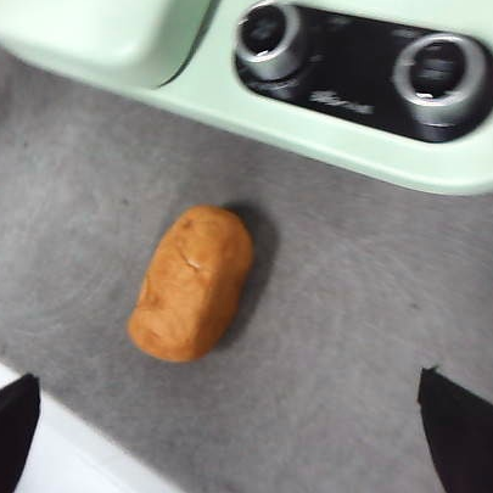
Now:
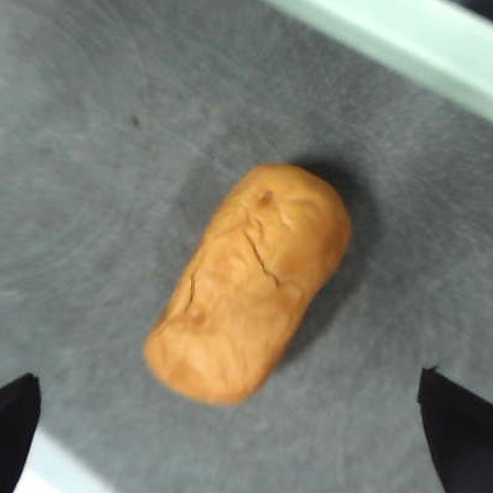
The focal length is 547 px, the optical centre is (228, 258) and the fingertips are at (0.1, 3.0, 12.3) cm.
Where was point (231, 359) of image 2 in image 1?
[176, 322]
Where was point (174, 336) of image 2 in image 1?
[142, 315]
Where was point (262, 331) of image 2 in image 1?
[190, 301]
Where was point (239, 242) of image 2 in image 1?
[172, 250]
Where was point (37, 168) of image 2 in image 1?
[69, 242]
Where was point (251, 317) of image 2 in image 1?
[182, 293]
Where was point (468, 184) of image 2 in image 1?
[326, 202]
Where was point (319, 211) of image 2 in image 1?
[219, 226]
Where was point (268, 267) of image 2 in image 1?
[189, 262]
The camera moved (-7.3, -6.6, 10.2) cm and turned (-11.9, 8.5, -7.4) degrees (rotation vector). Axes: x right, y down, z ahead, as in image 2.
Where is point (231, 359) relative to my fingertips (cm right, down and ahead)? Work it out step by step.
Same point in image 1: (176, 322)
Lens distortion: small
Without the rotation = (176, 322) rotated by (11.9, -8.5, 7.4) degrees = (92, 195)
Shift in y = 195 - 359 = -164 px
Pixels from centre = 195 - 258 = -63 px
Depth = (focal length · move down - pixels from centre · move ahead) / shift = (547 · (-6.6) - (-63) · 10.2) / (-164) = (-3610.2 - (-642.6)) / (-164) = -2967.6 / (-164) = 18.1 cm
Right of the camera = (x - centre x) · depth / focal length = (231 - 228) · 18.1 / 547 = 0.1 cm
Down from the camera = (y - centre y) · depth / focal length = (359 - 258) · 18.1 / 547 = 3.3 cm
From the fingertips = (right, down, depth) - fingertips = (0.1, 3.3, 18.1) - (0.1, 3.0, 12.3) = (0.0, 0.3, 5.8) cm
Between the fingers? no
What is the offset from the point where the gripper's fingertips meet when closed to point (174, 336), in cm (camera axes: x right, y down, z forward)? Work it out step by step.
Same point in image 1: (142, 315)
Lens distortion: small
Without the rotation = (142, 315) rotated by (11.9, -8.5, 7.4) degrees = (56, 184)
Shift in y = 184 - 336 = -152 px
Pixels from centre = 184 - 258 = -74 px
Depth = (focal length · move down - pixels from centre · move ahead) / shift = (547 · (-6.6) - (-74) · 10.2) / (-152) = (-3610.2 - (-754.8)) / (-152) = -2855.4 / (-152) = 18.8 cm
Right of the camera = (x - centre x) · depth / focal length = (174 - 228) · 18.8 / 547 = -1.9 cm
Down from the camera = (y - centre y) · depth / focal length = (336 - 258) · 18.8 / 547 = 2.7 cm
From the fingertips = (right, down, depth) - fingertips = (-1.9, 2.7, 18.8) - (0.1, 3.0, 12.3) = (-2.0, -0.3, 6.5) cm
Between the fingers? no
